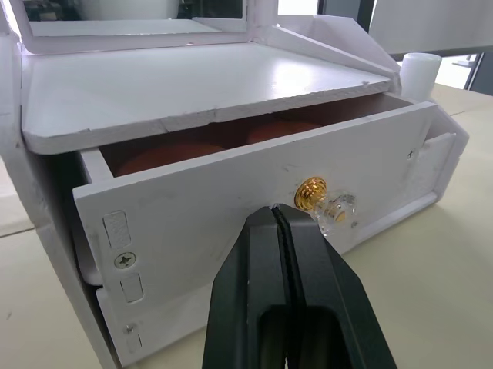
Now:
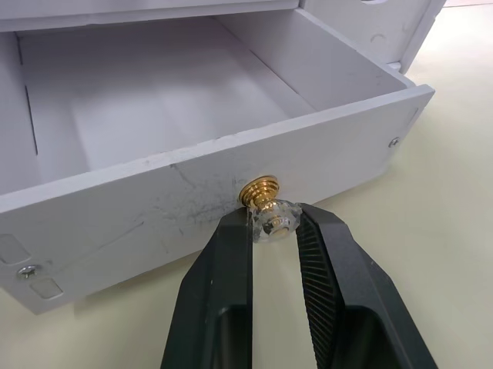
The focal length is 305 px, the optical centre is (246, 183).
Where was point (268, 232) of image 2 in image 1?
moved
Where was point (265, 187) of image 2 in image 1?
moved
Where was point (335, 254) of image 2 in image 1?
on the gripper
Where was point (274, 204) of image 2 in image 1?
moved
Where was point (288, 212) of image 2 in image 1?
moved
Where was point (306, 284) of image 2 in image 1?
on the gripper
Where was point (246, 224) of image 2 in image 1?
on the gripper
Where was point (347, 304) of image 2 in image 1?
on the gripper
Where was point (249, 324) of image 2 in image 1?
on the gripper
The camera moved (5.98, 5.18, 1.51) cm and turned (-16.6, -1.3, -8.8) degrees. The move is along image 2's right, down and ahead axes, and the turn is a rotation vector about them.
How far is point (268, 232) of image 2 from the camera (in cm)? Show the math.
Same point in image 1: it moved, so can't triangulate
Depth by eye ≈ 8.4 cm
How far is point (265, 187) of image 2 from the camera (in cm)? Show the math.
Same point in image 1: it moved, so can't triangulate
Depth by eye ≈ 8.9 cm
